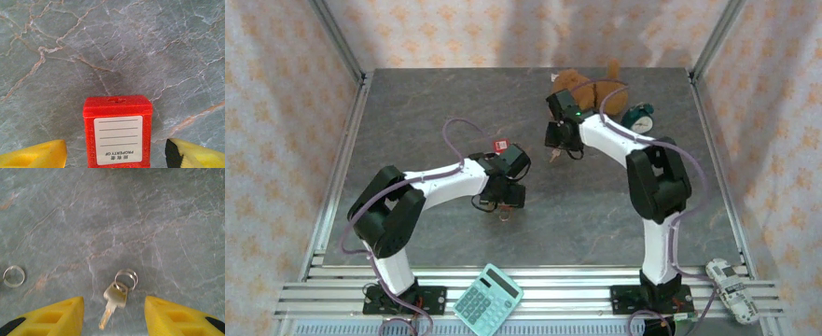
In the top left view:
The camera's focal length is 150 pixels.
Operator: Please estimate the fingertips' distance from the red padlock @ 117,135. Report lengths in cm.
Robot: roughly 1.3 cm
